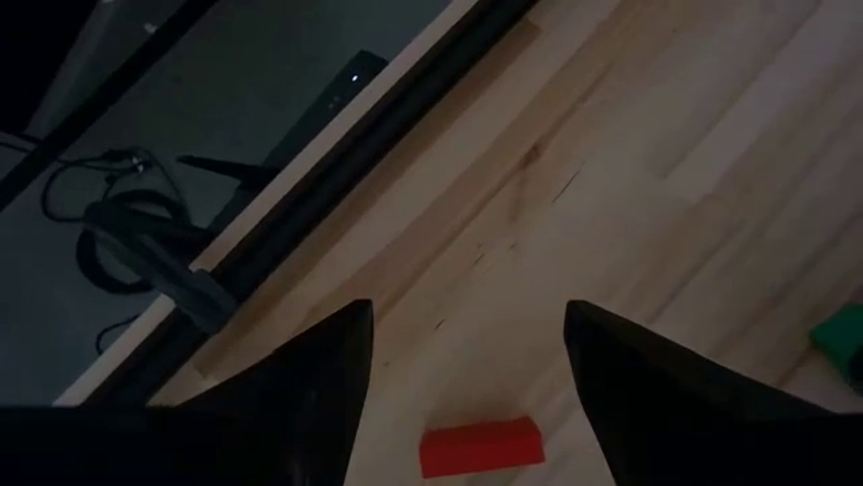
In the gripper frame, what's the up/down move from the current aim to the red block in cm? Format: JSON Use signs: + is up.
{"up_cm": -11.1}
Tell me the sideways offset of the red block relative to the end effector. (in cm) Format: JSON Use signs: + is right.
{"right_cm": 1.2}
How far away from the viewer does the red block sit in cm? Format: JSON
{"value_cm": 21.5}
